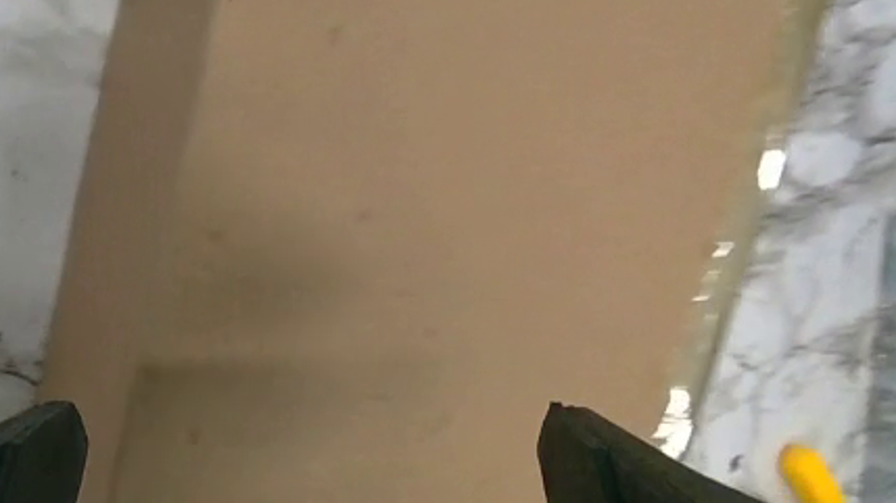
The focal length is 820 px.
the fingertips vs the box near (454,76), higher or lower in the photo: Lower
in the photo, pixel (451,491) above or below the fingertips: Below
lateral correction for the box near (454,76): Right
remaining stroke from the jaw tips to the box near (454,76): 7 centimeters
